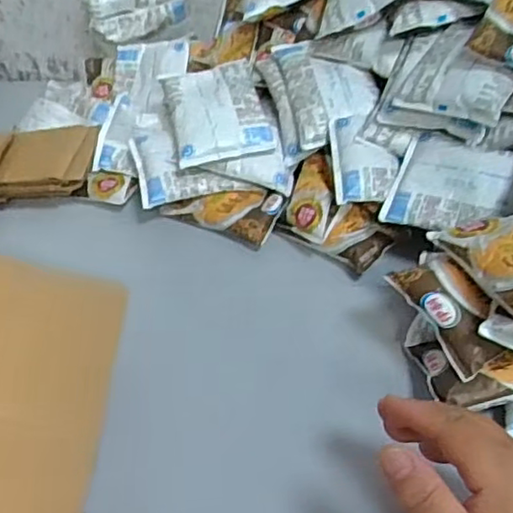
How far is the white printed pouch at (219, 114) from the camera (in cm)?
66.2
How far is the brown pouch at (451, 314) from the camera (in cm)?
46.4
